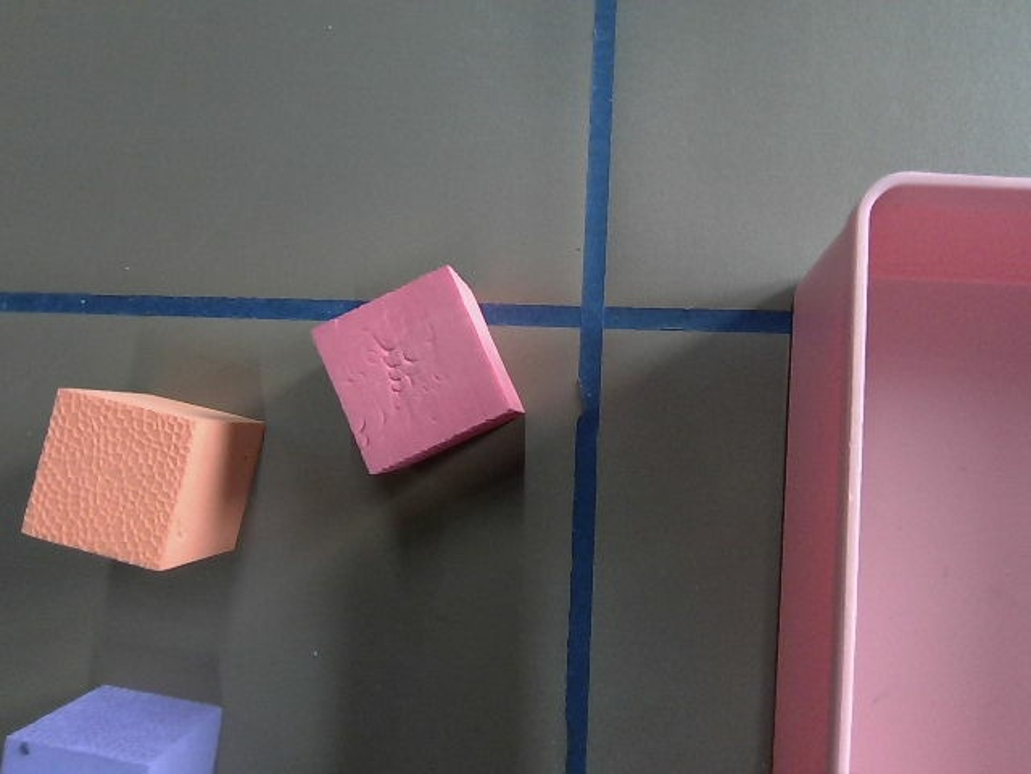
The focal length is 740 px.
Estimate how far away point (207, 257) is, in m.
0.36
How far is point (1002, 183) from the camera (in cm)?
22.4
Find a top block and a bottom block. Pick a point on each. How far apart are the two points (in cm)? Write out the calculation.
Top block: pixel (413, 362), depth ≈ 28.4 cm
Bottom block: pixel (116, 729), depth ≈ 30.7 cm
Gap in the image plane ≈ 19.7 cm
Depth gap = 30.7 - 28.4 = 2.3 cm
Distance = √(gap in the image plane² + depth gap²) = √(19.7² + 2.3²) = 19.8 cm
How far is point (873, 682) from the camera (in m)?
0.31
